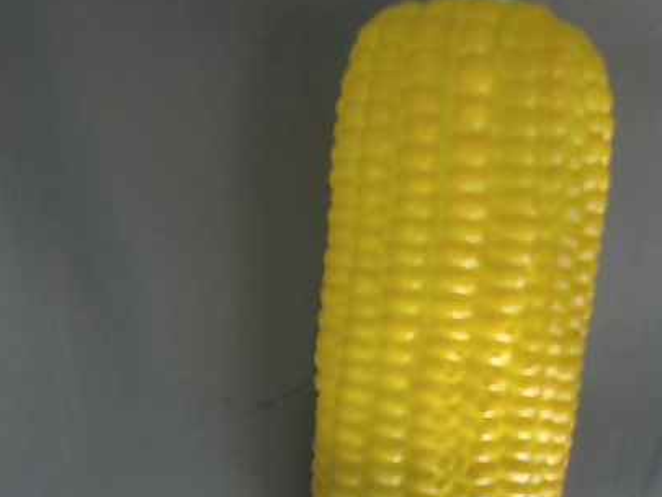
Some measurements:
**How far off is the spot at pixel (465,164) from whoever took this picture?
A) 5 cm
B) 12 cm
C) 3 cm
D) 7 cm**
B

**Which is the closer of the two, the spot at pixel (456,23) or the spot at pixel (299,156)?
A) the spot at pixel (456,23)
B) the spot at pixel (299,156)**
A

**How far is the spot at pixel (334,22) from where the picture was taken?
A) 16 cm
B) 85 cm
C) 28 cm
D) 49 cm**
A

